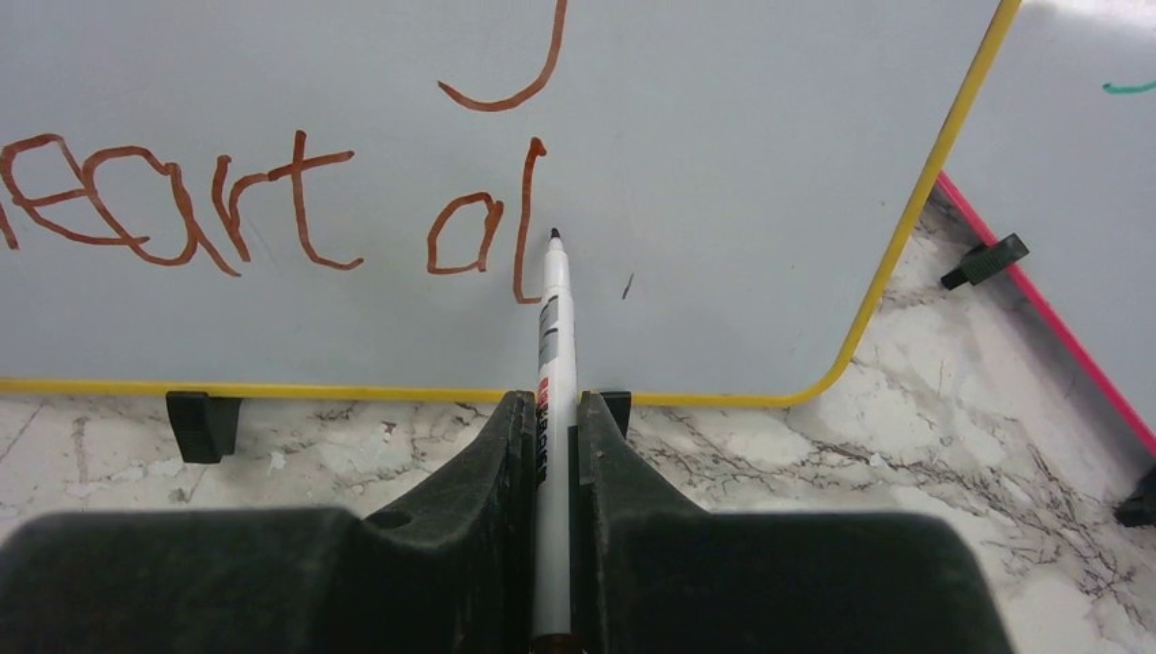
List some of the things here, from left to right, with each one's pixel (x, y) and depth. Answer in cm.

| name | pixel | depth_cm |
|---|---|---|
| black clip | [203, 425] | 21.9 |
| whiteboard with yellow edge | [295, 198] | 18.7 |
| black clip | [619, 403] | 24.2 |
| black clip | [982, 262] | 30.8 |

